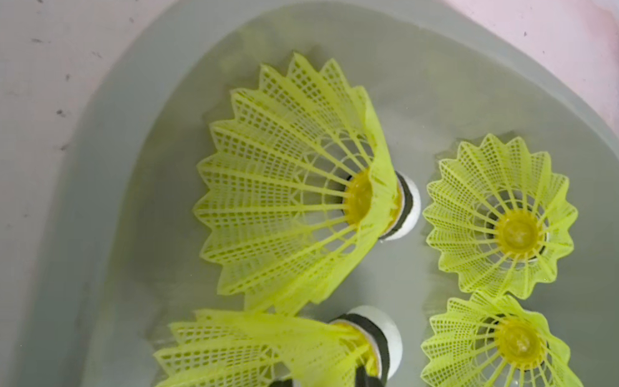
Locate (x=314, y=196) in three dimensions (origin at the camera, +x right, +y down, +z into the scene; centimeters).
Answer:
(0.2, 0.0, 12.5)

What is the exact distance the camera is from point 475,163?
191mm

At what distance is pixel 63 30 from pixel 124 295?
0.07m

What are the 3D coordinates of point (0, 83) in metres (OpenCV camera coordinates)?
(-0.076, -0.025, 0.104)

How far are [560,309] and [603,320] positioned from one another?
2.0 centimetres

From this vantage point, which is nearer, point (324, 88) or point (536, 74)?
point (324, 88)

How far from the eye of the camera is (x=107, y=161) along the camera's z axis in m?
0.06

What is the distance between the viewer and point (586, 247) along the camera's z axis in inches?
8.57

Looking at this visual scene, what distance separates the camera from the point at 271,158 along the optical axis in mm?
122

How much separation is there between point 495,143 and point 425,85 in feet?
0.20

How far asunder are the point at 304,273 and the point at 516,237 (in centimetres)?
11.2

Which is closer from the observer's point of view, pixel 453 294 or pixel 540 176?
pixel 540 176

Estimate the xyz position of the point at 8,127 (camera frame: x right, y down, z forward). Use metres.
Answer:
(-0.074, -0.016, 0.106)

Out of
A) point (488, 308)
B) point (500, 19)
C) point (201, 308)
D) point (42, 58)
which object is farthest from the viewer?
point (500, 19)

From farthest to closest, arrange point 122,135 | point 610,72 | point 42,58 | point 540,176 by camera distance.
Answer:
point 610,72
point 540,176
point 42,58
point 122,135

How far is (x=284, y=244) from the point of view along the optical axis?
125 millimetres

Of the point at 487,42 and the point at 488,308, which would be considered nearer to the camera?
the point at 487,42

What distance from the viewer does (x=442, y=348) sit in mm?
198

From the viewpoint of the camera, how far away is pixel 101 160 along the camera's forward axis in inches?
2.43

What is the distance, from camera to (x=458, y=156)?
193mm

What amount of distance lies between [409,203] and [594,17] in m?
0.30

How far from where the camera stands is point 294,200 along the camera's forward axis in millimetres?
124

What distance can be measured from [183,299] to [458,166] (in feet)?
0.43
